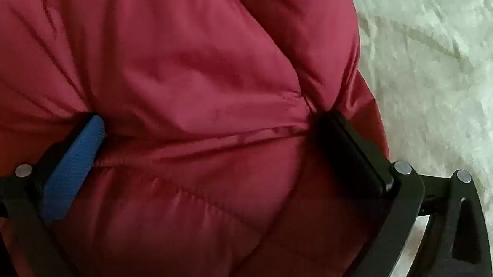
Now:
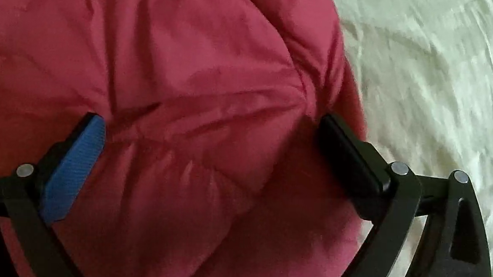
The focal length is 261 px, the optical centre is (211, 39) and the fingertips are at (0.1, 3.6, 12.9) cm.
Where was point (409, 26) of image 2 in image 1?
[429, 21]
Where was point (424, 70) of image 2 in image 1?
[448, 74]
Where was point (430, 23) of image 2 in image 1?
[450, 17]
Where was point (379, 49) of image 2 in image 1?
[396, 48]
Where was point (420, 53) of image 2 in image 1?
[442, 53]
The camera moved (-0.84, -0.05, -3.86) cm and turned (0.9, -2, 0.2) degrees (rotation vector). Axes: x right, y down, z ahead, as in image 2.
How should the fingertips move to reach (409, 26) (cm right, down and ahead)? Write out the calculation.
Match in image 1: (429, 21)
Lens distortion: too large to triangulate
Depth by eye: about 15.8 cm
Right of the camera: about 15.3 cm
Down from the camera: about -1.0 cm
From the fingertips = (right, down, depth) - fingertips = (15.3, -1.0, 15.8) - (0.1, 3.6, 12.9) = (15.2, -4.6, 2.9) cm
If I closed now, would that point be between the fingertips? no
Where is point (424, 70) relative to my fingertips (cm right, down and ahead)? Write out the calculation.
Match in image 1: (448, 74)
Lens distortion: too large to triangulate
Depth by eye: about 13.7 cm
Right of the camera: about 15.1 cm
Down from the camera: about 2.2 cm
From the fingertips = (right, down, depth) - fingertips = (15.1, 2.2, 13.7) - (0.1, 3.6, 12.9) = (15.0, -1.4, 0.8) cm
If I closed now, would that point be between the fingertips? no
